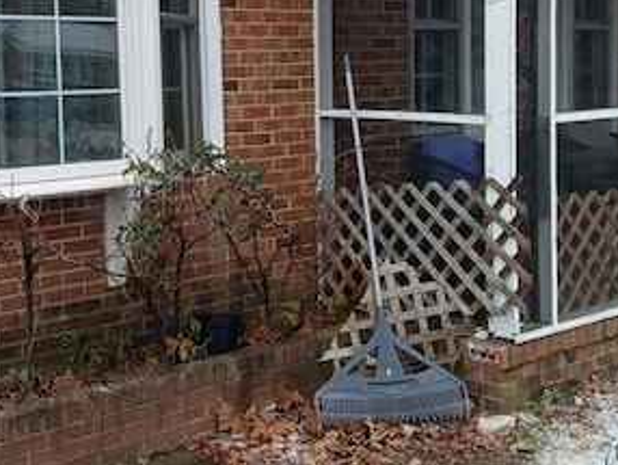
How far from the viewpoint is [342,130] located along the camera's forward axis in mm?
5973

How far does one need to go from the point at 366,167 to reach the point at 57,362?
2.23 m

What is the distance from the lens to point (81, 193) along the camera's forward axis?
4.65m

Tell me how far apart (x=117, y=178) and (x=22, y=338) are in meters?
0.84

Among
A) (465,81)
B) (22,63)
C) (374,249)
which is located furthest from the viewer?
(465,81)

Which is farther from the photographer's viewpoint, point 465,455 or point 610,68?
point 610,68

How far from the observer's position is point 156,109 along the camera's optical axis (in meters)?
4.86

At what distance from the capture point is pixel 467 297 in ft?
17.7

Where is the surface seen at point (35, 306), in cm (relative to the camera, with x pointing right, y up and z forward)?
(-126, -34, 469)

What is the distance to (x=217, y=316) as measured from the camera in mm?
5092

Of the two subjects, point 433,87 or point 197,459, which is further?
point 433,87

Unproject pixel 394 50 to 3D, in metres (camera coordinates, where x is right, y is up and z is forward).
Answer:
(0.53, 1.13, 6.26)

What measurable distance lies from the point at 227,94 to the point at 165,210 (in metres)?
0.87

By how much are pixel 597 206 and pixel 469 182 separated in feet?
2.22

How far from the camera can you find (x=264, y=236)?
560 cm

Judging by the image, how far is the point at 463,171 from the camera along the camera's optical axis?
5906 millimetres

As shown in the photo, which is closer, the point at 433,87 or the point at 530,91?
the point at 530,91

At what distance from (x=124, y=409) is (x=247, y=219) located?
131 centimetres

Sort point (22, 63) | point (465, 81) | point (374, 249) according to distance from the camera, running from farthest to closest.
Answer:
point (465, 81) > point (374, 249) > point (22, 63)

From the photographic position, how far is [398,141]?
19.9 ft

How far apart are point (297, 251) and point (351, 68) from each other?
114 centimetres

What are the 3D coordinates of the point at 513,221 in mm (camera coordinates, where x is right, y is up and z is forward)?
(976, 58, 4939)

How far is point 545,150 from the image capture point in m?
5.07
